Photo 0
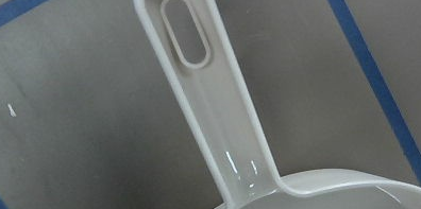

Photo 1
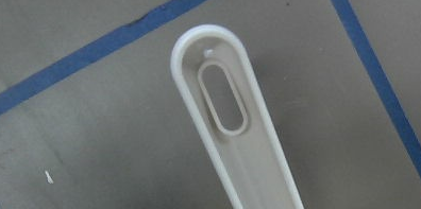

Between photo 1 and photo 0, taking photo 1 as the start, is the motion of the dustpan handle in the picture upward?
yes
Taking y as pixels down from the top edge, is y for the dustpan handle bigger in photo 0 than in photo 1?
no
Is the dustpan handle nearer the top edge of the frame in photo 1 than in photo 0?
no
